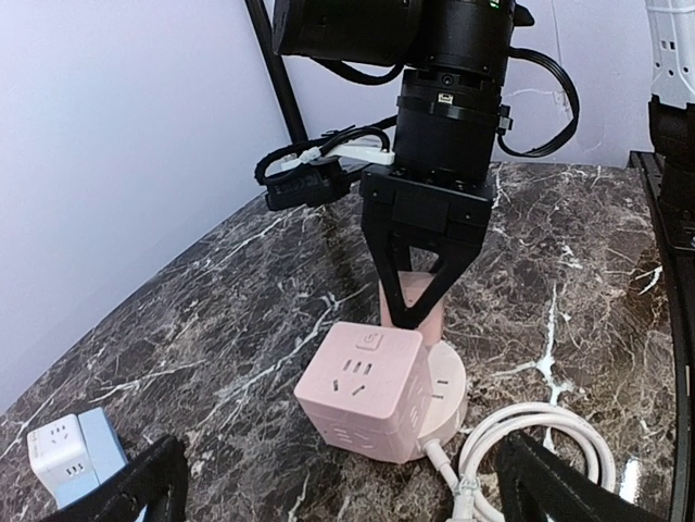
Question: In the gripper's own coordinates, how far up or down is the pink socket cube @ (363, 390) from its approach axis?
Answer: Down by 4.8cm.

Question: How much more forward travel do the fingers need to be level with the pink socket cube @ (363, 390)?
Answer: Approximately 7.9cm.

